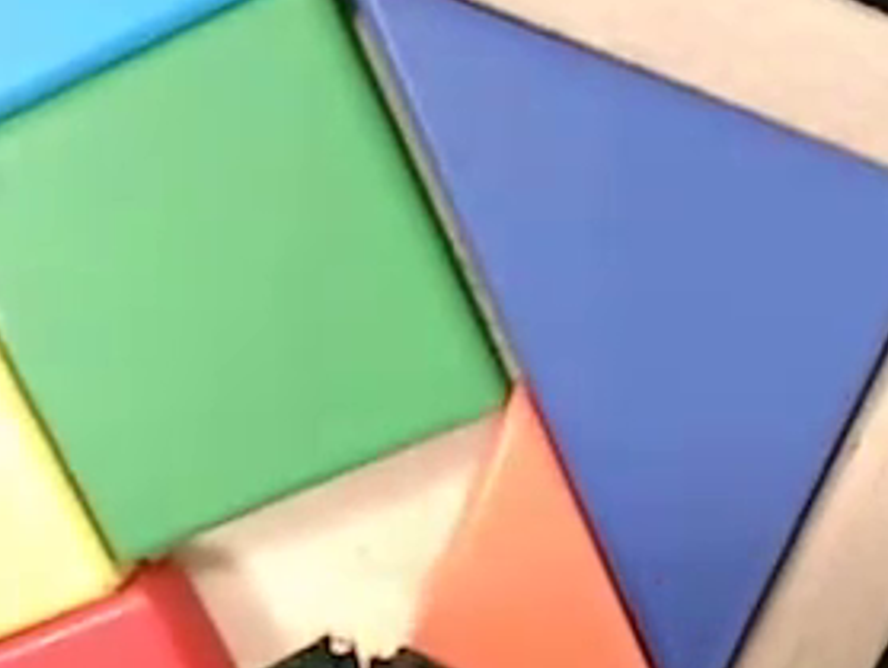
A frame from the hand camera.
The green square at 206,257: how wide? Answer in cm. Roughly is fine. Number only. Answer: 4
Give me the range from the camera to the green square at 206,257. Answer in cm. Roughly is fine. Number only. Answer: 12
